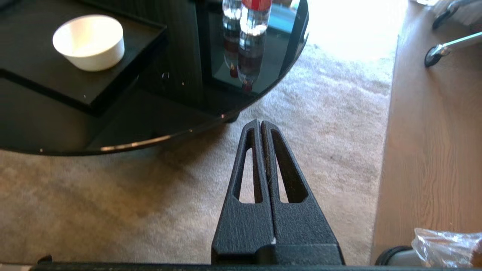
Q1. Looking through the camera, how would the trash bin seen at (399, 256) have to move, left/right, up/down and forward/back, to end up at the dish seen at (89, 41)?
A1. 29.5 inches left, 20.8 inches up, 7.5 inches back.

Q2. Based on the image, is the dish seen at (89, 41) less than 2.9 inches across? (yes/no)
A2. No.

